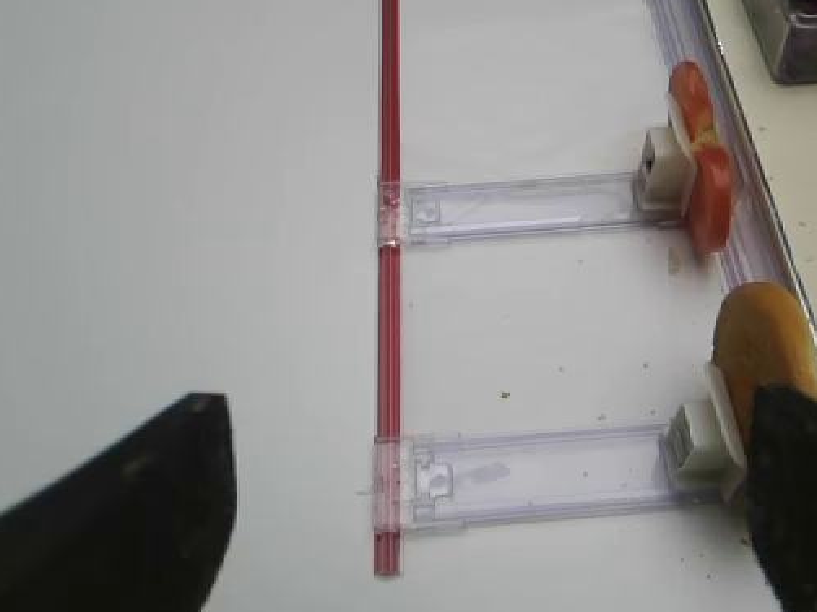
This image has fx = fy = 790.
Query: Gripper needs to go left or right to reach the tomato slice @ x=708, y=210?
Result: right
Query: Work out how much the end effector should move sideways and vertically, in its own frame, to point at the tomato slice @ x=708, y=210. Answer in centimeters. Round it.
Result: right: 10 centimeters, down: 3 centimeters
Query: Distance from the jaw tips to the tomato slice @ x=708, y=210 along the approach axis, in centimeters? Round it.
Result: 22 centimeters
